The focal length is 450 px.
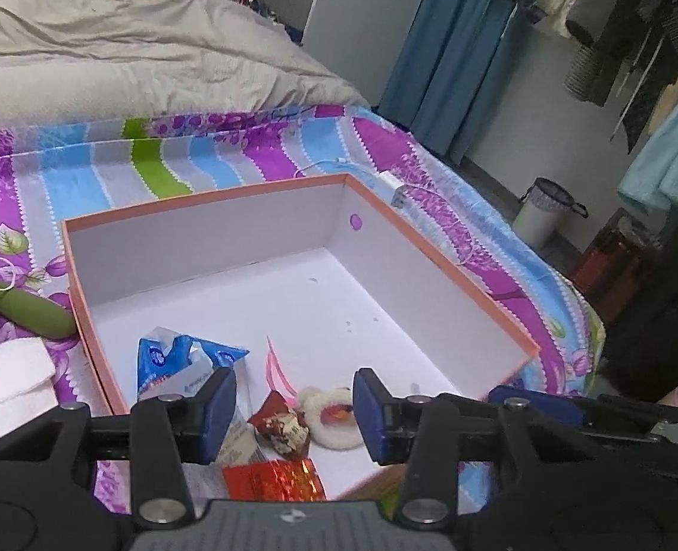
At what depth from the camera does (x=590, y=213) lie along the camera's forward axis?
2.031m

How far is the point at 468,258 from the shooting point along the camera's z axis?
0.687 metres

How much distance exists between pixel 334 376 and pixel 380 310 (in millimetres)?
124

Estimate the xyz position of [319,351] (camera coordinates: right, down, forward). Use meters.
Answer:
(-0.021, 0.082, 0.476)

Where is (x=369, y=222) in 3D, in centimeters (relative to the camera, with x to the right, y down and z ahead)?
(3.7, -6.4, 53.6)

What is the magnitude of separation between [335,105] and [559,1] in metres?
1.079

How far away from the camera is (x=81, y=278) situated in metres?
0.386

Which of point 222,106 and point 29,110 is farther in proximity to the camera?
point 222,106

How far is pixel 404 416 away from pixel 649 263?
1.731 metres

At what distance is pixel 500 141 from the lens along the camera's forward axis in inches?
90.21

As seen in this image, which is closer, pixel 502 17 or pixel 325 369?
pixel 325 369

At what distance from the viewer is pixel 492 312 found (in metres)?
0.428

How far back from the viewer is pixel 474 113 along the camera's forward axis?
2211 millimetres

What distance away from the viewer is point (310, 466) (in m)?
0.353

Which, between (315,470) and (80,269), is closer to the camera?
(315,470)

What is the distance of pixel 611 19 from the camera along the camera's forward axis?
2.671 ft

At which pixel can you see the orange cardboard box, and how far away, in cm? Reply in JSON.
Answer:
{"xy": [202, 223], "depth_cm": 44.8}

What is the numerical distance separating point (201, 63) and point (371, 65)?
5.443 ft
